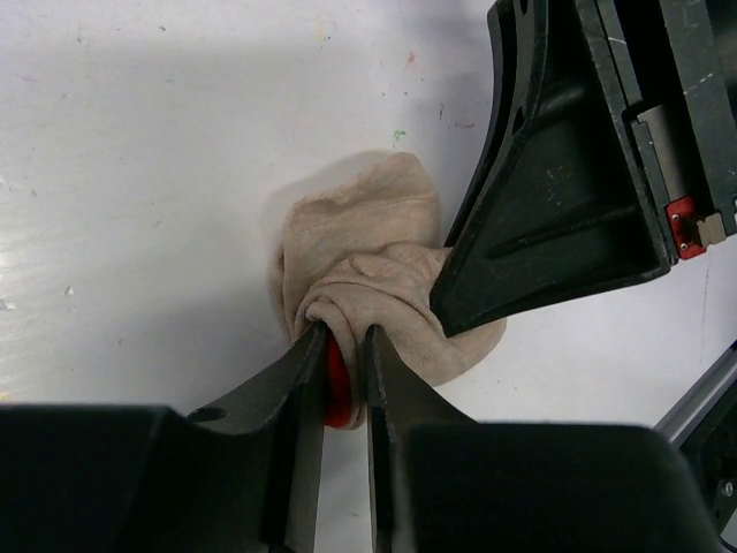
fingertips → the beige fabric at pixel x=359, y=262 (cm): 2.4
